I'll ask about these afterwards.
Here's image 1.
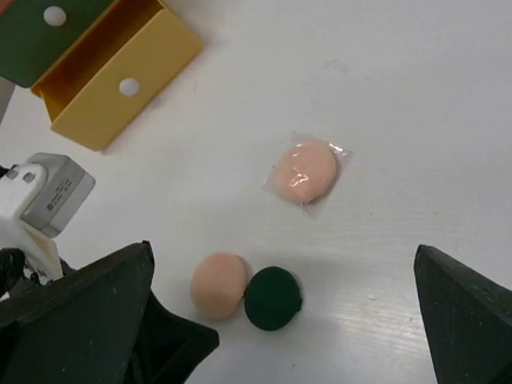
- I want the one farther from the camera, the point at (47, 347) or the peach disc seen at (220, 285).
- the peach disc seen at (220, 285)
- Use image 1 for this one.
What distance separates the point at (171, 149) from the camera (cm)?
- approx. 52.0 cm
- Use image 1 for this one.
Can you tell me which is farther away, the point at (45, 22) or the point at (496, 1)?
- the point at (45, 22)
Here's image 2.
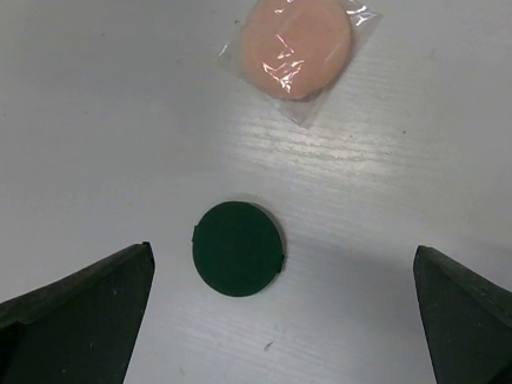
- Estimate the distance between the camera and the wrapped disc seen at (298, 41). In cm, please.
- approx. 23.4 cm
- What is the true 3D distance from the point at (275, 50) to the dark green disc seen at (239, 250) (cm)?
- approx. 10.7 cm
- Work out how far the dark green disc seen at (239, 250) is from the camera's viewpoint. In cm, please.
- approx. 25.1 cm
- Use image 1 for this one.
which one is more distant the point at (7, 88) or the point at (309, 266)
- the point at (7, 88)
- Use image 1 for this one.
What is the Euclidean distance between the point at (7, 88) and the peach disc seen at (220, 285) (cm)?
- approx. 59.2 cm
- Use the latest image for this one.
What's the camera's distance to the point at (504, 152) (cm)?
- approx. 20.8 cm
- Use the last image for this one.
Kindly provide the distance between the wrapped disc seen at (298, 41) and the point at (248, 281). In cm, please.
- approx. 12.7 cm
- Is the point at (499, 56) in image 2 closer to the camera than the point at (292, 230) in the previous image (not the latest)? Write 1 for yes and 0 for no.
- 1
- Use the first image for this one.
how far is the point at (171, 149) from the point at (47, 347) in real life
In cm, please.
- approx. 43.4 cm
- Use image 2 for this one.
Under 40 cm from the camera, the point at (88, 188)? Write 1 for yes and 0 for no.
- 1
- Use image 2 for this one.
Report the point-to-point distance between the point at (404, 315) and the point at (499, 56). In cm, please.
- approx. 13.4 cm
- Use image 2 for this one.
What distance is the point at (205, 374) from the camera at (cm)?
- approx. 26.8 cm
